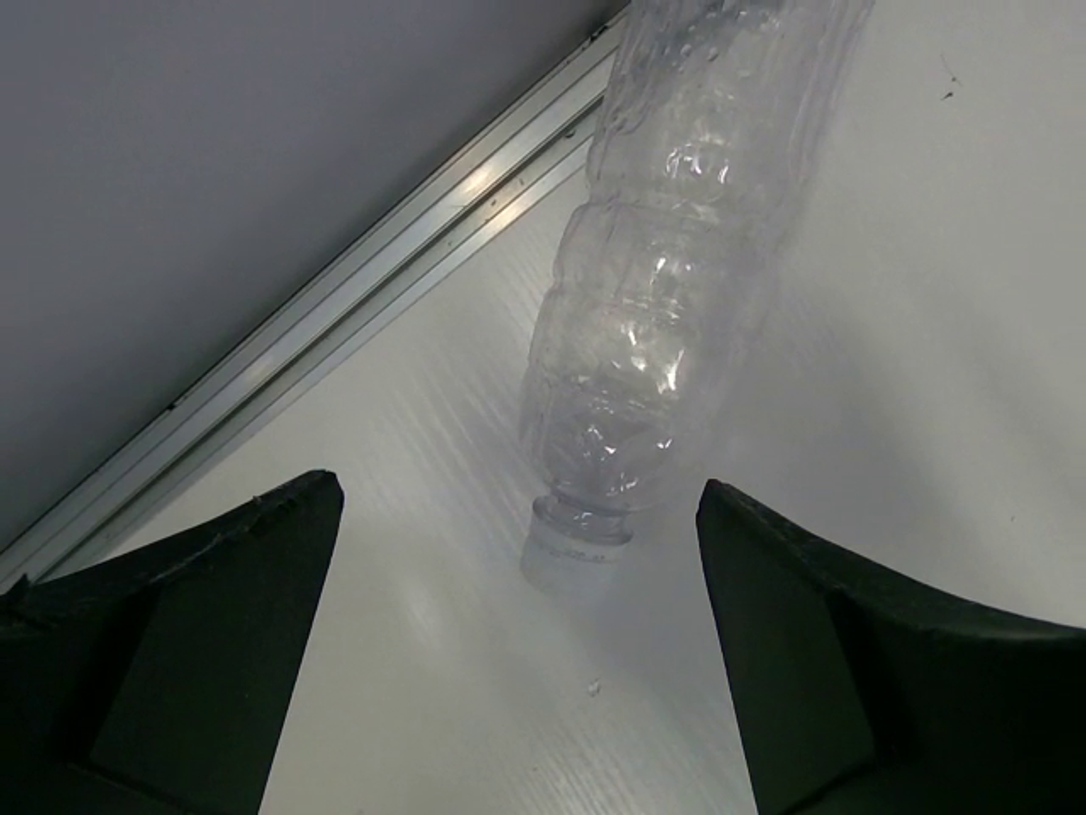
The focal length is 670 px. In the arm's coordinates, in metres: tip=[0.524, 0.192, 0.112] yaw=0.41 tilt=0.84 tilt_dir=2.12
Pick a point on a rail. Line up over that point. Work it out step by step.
Rail: pixel (391, 255)
Spot straight below the gripper: (543, 465)
Offset right in the picture ≈ -0.072 m
Offset up in the picture ≈ 0.072 m
Picture right, in the arm's axes = (cos(yaw), sin(yaw)) = (cos(0.41), sin(0.41)) = (0.917, 0.399)
Picture up, in the arm's axes = (-sin(yaw), cos(yaw)) = (-0.399, 0.917)
Move = offset right * picture right + offset up * picture up = -0.072 * (0.917, 0.399) + 0.072 * (-0.399, 0.917) = (-0.095, 0.037) m
Target = tip + move = (0.524, 0.192) + (-0.095, 0.037) = (0.429, 0.229) m
Length of the move = sqrt((-0.095)^2 + 0.037^2) = 0.102 m
Lined up before moving (within 0.02 m)? 0.102 >= 0.02, so no
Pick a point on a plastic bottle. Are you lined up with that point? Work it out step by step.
Plastic bottle: pixel (679, 289)
Spot straight below the gripper: (543, 465)
Offset right in the picture ≈ 0.036 m
Offset up in the picture ≈ 0.049 m
Picture right, in the arm's axes = (cos(yaw), sin(yaw)) = (cos(0.41), sin(0.41)) = (0.917, 0.399)
Picture up, in the arm's axes = (-sin(yaw), cos(yaw)) = (-0.399, 0.917)
Move = offset right * picture right + offset up * picture up = 0.036 * (0.917, 0.399) + 0.049 * (-0.399, 0.917) = (0.013, 0.059) m
Target = tip + move = (0.524, 0.192) + (0.013, 0.059) = (0.537, 0.251) m
Length of the move = sqrt(0.013^2 + 0.059^2) = 0.060 m
Lined up (within 0.02 m)? 0.060 >= 0.02, so no
